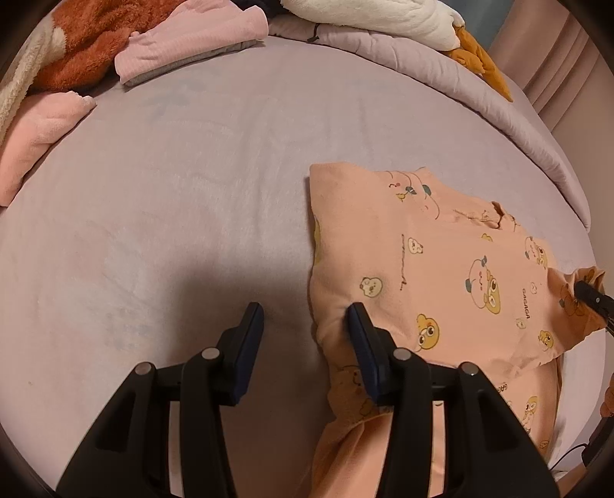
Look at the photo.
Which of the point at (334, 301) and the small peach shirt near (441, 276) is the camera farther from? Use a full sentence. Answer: Looking at the point at (334, 301) and the small peach shirt near (441, 276), the one further back is the small peach shirt near (441, 276).
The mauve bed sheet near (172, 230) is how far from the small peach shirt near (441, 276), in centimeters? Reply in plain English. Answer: Straight-line distance, the small peach shirt near (441, 276) to the mauve bed sheet near (172, 230): 17.7 cm.
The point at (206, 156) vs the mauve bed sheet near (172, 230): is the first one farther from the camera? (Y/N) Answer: Y
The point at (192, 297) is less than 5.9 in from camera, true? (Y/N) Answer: Y
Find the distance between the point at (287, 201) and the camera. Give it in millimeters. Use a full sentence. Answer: The camera is separated from the point at (287, 201) by 149 mm.
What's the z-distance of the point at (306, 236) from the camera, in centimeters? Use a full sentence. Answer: The camera sees the point at (306, 236) at a depth of 14.2 cm.
